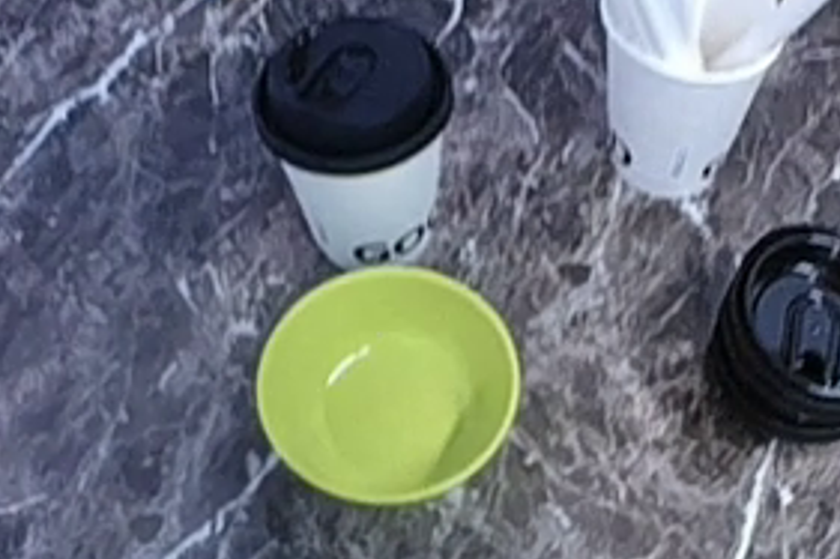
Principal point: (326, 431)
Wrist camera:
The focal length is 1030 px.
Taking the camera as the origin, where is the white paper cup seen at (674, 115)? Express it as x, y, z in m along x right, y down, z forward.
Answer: (0.163, -0.148, 0.448)
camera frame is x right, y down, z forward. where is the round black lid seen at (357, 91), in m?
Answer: (0.013, -0.144, 0.420)
